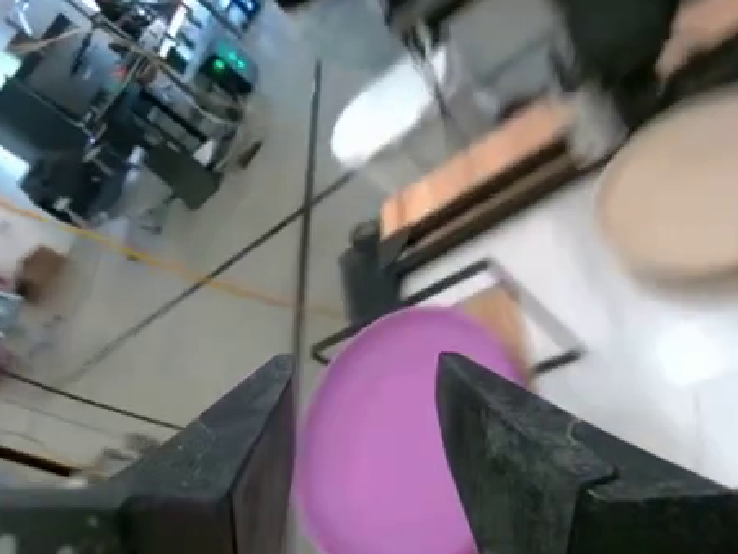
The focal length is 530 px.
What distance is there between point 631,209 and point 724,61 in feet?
0.522

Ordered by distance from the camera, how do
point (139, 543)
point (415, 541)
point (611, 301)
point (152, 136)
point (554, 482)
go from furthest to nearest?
1. point (152, 136)
2. point (611, 301)
3. point (415, 541)
4. point (554, 482)
5. point (139, 543)

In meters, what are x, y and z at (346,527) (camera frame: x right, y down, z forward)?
(-0.016, 0.174, 0.364)

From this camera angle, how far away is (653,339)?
47.1 cm

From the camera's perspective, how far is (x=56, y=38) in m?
2.988

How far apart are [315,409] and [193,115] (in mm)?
3484

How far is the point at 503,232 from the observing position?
2.070ft

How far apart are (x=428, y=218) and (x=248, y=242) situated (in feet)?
7.407

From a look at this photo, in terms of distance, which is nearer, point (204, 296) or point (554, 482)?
point (554, 482)

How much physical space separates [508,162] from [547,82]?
0.137 metres

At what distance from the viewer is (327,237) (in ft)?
7.804

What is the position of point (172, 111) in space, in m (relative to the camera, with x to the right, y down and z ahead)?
(-1.313, -1.099, 3.423)

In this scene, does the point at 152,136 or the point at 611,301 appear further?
the point at 152,136

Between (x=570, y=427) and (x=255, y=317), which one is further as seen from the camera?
(x=255, y=317)

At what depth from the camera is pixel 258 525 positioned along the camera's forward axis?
67 millimetres

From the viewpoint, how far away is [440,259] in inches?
26.79

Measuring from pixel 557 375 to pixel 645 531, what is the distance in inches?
19.35

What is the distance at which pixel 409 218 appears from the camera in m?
0.705

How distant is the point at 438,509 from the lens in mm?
340

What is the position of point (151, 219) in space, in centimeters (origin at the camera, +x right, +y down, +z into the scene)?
(-170.7, -44.8, 399.6)

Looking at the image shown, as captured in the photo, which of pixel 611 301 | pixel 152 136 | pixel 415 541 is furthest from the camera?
pixel 152 136

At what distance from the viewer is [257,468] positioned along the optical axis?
66mm
